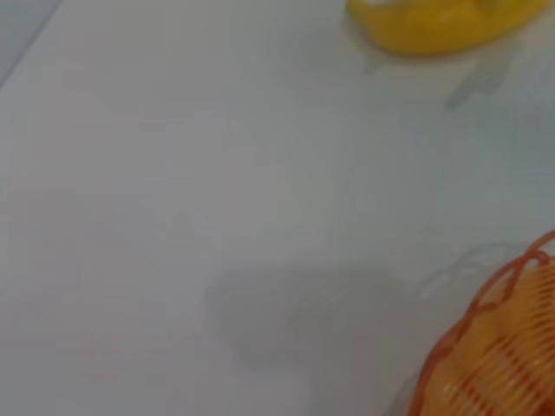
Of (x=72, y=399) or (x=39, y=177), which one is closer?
(x=72, y=399)

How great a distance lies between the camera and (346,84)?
397mm

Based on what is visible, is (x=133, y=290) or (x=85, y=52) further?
(x=85, y=52)

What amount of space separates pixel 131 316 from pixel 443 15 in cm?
29.9

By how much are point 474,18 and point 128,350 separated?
12.78 inches

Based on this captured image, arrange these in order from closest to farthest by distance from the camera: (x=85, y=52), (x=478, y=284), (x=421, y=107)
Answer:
(x=478, y=284), (x=421, y=107), (x=85, y=52)

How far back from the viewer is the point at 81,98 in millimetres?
442

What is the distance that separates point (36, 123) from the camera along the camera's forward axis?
0.434 metres

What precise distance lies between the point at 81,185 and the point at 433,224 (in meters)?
0.247

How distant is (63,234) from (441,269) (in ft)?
0.816

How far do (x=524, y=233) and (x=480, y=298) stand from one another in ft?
0.173

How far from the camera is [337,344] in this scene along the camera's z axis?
28.9 centimetres

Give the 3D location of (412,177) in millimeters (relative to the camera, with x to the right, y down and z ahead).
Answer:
(91, -21, 341)

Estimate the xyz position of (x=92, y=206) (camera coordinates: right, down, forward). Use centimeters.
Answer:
(-12.7, -0.3, 37.5)

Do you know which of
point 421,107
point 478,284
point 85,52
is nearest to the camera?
point 478,284

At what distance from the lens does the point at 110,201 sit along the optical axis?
0.375 metres

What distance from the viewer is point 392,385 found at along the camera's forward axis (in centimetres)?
27.2

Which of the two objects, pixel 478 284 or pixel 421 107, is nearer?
pixel 478 284

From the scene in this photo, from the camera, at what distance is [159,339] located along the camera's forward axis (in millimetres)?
310

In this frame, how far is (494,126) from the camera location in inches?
13.79

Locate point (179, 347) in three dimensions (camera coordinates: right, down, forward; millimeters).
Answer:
(-53, 79, 305)

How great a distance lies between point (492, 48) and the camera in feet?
1.278

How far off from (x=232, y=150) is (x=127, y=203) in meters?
0.083
